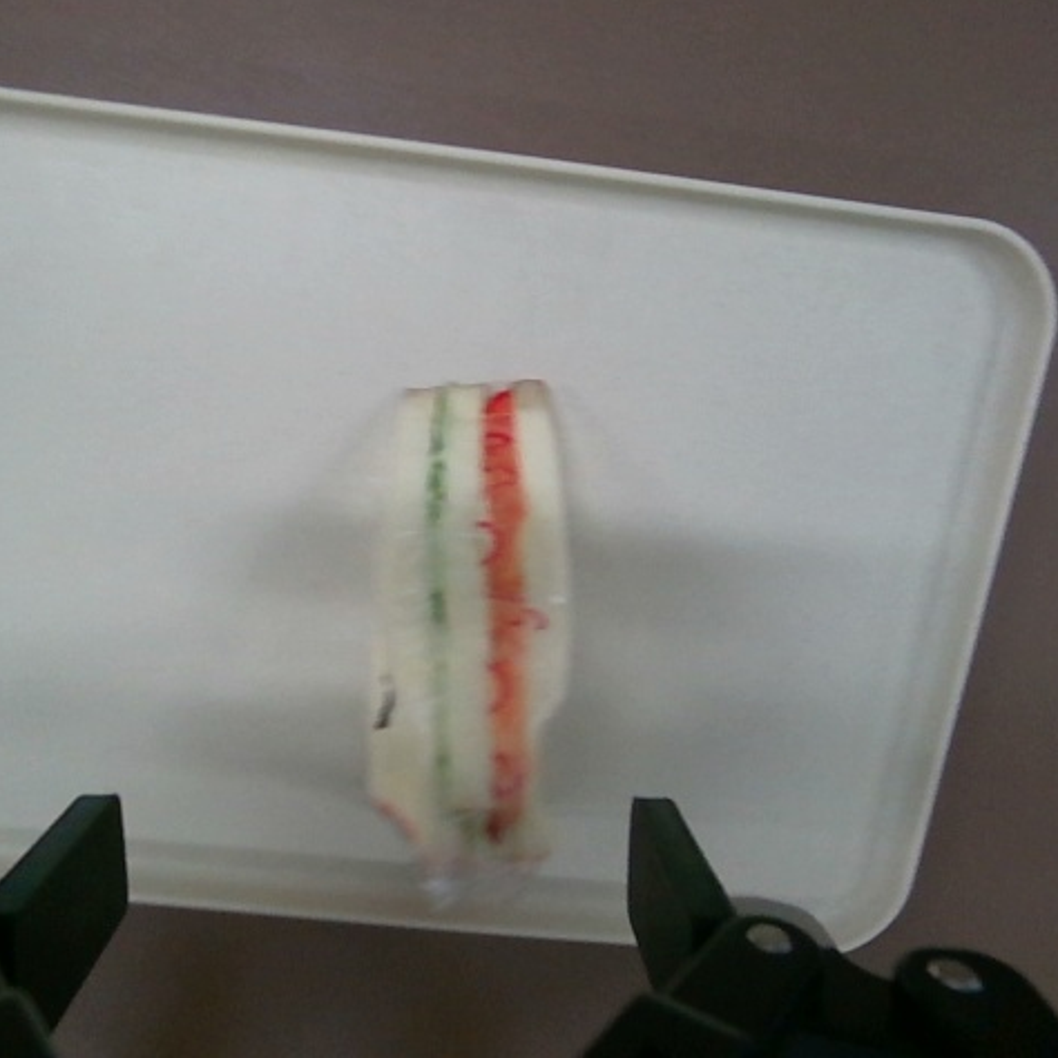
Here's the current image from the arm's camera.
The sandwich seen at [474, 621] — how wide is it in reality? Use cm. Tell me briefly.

The real width of the sandwich seen at [474, 621] is roughly 5.3 centimeters.

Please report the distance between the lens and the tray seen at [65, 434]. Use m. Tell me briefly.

From where the picture was taken, the tray seen at [65, 434] is about 0.283 meters away.

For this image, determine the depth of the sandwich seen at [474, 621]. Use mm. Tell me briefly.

Looking through the camera, the sandwich seen at [474, 621] is about 227 millimeters away.

